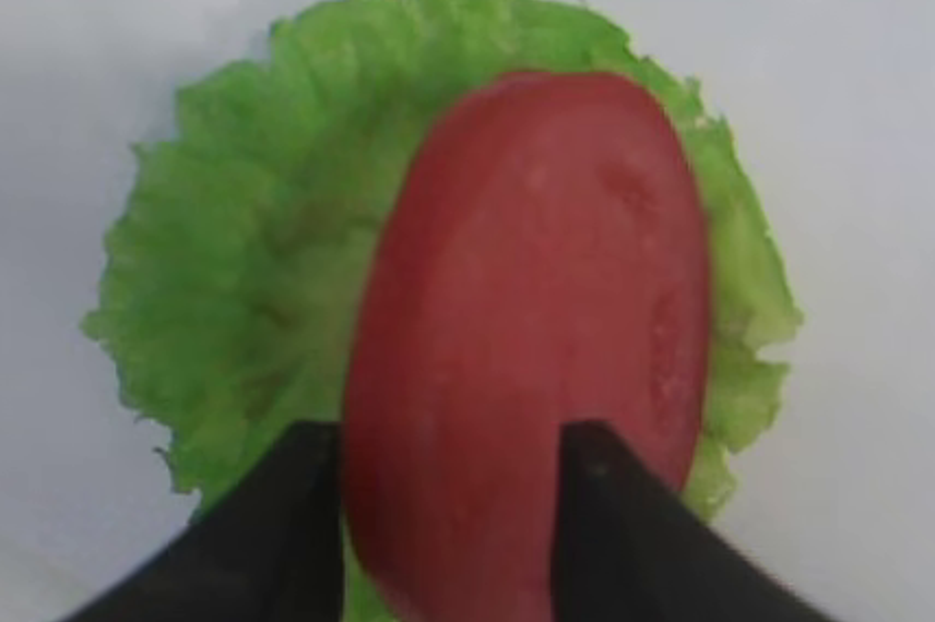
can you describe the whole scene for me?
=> a smooth red slice that looks like tomato is resting on a ruffled green lettuce leaf. they're on a plain whitish surface, and two dark gripper fingers reach in from the bottom of the view.
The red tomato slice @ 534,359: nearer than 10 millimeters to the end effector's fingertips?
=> no
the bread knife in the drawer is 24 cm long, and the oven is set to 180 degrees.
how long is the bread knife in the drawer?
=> 24 cm
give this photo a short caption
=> red slice on a lettuce leaf
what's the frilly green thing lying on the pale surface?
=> it looks like a lettuce leaf.
